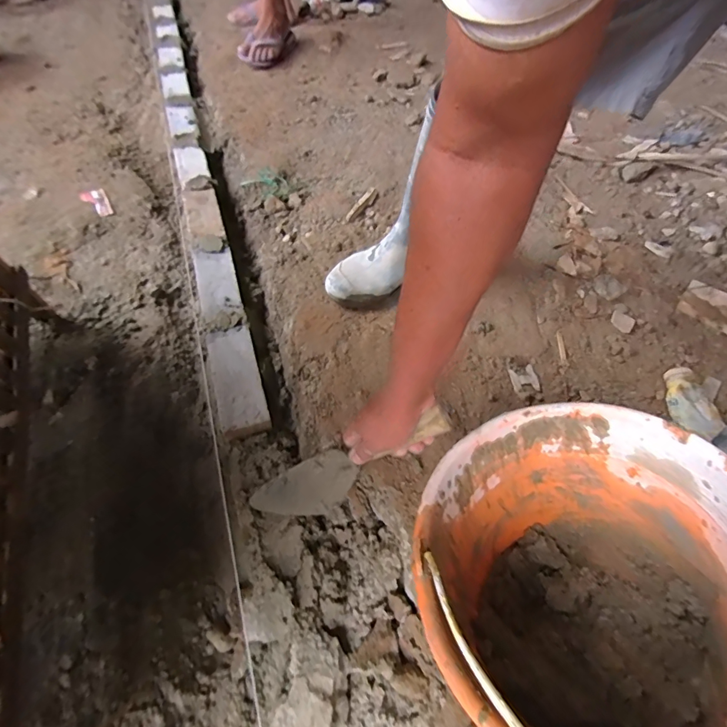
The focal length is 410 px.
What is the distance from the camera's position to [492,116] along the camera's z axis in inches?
10.67

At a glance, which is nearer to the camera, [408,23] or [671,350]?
[671,350]

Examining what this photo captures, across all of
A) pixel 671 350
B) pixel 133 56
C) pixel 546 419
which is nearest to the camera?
pixel 546 419

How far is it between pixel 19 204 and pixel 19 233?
125mm

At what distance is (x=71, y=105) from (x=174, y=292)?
0.858 metres

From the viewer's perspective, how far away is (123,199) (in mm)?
964

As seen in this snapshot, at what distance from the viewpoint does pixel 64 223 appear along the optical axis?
2.942ft

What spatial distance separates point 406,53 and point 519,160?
1.451 m

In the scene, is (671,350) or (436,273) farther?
(671,350)

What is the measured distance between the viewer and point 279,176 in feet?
3.357

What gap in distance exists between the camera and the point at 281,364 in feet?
2.398

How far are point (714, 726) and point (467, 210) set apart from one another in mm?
466

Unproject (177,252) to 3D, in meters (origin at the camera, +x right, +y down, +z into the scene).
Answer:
(-0.415, -0.249, 0.924)

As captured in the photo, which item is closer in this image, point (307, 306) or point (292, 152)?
point (307, 306)

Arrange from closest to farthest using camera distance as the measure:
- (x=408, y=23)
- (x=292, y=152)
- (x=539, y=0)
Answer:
(x=539, y=0), (x=292, y=152), (x=408, y=23)

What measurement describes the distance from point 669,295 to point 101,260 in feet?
3.773

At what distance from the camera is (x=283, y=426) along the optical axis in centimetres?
67.6

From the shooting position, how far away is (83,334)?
74.2 centimetres

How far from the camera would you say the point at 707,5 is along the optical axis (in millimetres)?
407

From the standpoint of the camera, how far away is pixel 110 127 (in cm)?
116.4

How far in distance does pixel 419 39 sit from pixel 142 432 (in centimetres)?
159.7

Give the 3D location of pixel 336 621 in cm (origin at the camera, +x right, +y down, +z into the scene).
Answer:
(-3.6, 34.4, 55.2)

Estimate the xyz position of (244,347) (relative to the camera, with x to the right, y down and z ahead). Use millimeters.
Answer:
(-205, -28, 713)
